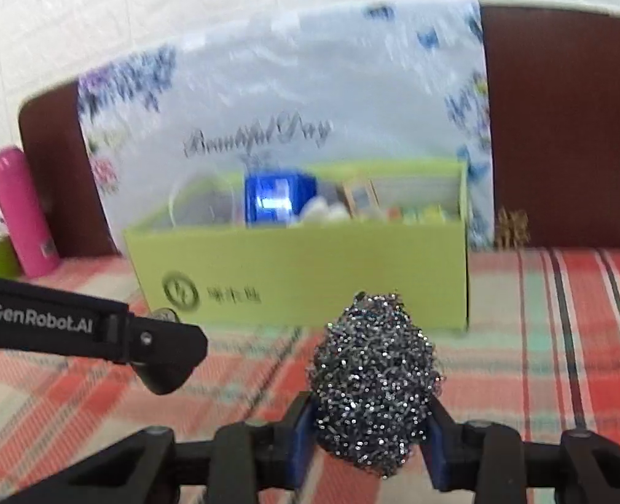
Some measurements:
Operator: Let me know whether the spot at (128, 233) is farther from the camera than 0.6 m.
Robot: no
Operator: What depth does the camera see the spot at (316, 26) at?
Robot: approximately 0.413 m
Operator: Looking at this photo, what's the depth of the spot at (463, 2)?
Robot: approximately 0.367 m
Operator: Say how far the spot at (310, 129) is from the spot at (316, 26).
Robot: approximately 0.107 m
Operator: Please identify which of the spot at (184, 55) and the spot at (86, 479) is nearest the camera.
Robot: the spot at (86, 479)
